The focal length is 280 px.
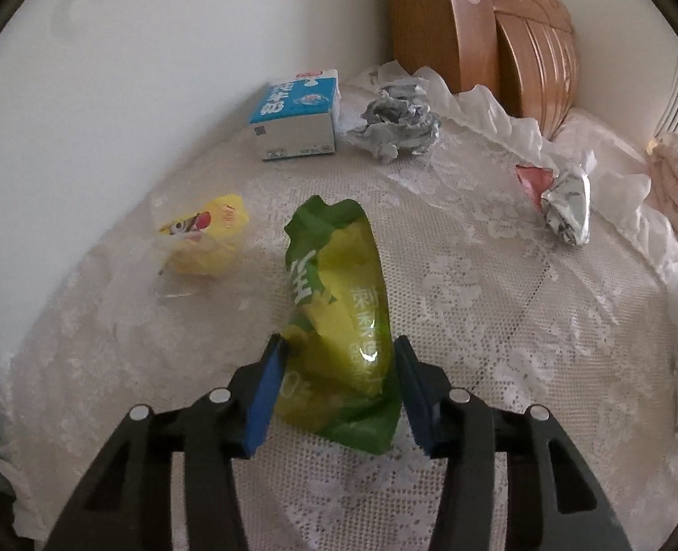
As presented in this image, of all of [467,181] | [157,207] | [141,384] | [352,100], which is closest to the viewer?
[141,384]

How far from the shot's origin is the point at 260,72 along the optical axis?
216 mm

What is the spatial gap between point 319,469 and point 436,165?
202 millimetres

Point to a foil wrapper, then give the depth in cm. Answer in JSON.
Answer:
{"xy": [565, 200], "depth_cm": 12.5}

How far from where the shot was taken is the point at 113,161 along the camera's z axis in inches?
6.79

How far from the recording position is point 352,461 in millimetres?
99

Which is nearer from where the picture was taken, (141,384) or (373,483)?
(373,483)

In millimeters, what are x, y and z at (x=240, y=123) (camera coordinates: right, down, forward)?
(-100, -155, 241)

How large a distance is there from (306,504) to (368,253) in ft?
0.368

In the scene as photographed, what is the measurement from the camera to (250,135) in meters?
0.237

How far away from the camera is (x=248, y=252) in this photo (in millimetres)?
162

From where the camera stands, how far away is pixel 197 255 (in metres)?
0.134

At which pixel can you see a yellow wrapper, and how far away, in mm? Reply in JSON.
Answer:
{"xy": [207, 236], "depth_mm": 138}

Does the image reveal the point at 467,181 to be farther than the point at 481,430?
Yes

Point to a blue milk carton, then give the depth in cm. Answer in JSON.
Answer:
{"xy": [296, 113], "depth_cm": 17.4}

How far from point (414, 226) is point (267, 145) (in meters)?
0.129

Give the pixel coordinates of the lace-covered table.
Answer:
(501, 300)

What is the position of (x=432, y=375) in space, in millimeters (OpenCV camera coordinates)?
(31, 33, 86)

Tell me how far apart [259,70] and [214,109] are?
59 millimetres

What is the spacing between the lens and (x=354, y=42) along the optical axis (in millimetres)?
251

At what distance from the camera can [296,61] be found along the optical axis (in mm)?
231
